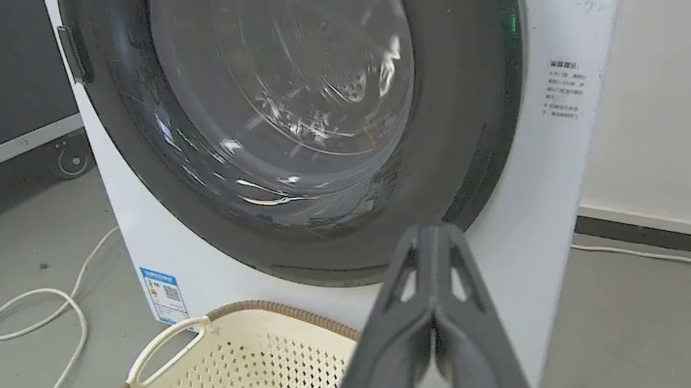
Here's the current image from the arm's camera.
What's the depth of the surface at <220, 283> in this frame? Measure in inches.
Roughly 27.6in
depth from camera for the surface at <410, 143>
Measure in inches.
Roughly 17.0in
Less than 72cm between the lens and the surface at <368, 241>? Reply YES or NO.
YES
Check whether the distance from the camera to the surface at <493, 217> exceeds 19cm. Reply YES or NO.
YES
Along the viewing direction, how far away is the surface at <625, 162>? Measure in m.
Roughly 0.877m
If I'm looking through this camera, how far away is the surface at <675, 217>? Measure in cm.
Roughly 87.3cm
